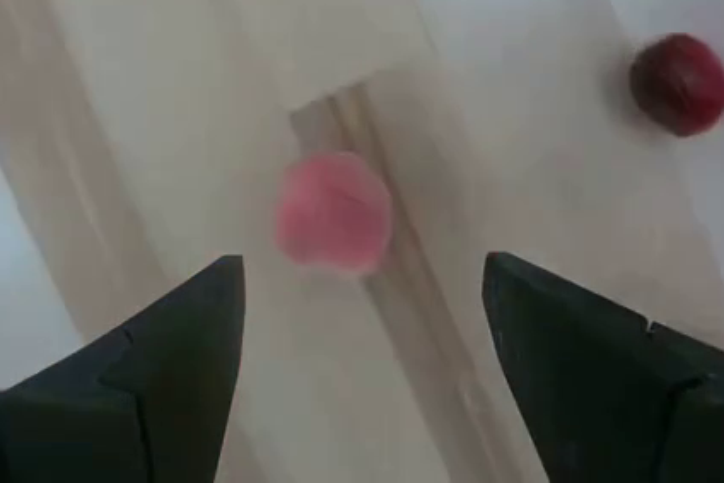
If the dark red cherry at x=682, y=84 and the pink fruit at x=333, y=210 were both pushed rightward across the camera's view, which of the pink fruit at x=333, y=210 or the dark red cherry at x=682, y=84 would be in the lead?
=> The dark red cherry.
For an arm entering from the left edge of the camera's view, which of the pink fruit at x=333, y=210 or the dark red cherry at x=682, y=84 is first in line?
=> The pink fruit.
